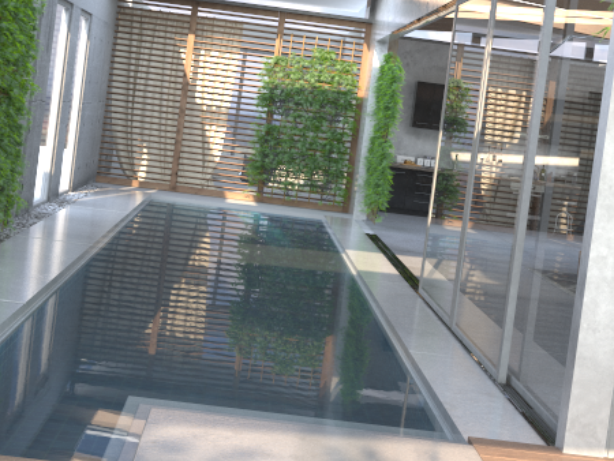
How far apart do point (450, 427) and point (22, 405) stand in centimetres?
227

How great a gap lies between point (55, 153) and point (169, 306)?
6.20 meters

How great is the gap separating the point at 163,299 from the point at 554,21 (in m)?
3.80

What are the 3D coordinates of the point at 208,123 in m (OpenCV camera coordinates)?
(-1.59, -1.72, 19.33)

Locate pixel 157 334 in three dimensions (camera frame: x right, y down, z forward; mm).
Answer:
(-998, 693, 8137)

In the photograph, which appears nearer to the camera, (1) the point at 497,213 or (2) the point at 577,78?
(2) the point at 577,78

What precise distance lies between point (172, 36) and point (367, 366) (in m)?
12.5

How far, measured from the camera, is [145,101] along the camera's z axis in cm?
1963

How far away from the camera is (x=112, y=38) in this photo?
1904 cm

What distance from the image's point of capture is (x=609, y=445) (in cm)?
611

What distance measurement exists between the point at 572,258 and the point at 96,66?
12.1 m

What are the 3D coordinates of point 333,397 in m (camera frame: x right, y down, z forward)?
(0.15, 0.95, 7.01)

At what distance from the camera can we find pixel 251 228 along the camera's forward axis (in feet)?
51.8

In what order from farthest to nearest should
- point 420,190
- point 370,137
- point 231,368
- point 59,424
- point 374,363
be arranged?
point 420,190, point 370,137, point 374,363, point 231,368, point 59,424

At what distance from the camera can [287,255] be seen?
43.9 ft

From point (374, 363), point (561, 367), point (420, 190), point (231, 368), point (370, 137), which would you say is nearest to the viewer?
point (561, 367)

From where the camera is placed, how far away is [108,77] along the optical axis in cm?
1918

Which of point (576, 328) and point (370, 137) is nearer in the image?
point (576, 328)

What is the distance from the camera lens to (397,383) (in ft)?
24.9

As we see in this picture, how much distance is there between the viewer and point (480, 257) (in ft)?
28.4

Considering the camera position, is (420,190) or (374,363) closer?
(374,363)

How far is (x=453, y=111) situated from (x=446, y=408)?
14.0 feet

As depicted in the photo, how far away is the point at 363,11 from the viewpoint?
19.2m
